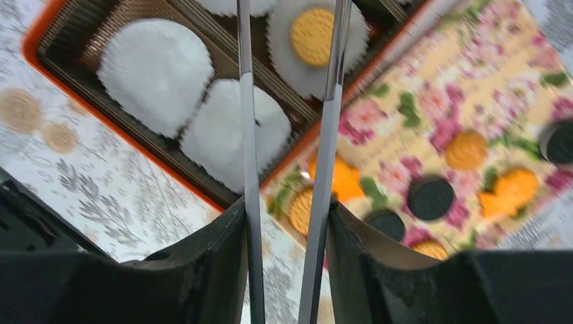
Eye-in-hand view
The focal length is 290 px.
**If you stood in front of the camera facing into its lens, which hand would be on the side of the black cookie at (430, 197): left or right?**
left

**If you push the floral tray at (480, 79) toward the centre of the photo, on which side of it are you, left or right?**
right

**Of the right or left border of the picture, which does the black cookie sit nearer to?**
right

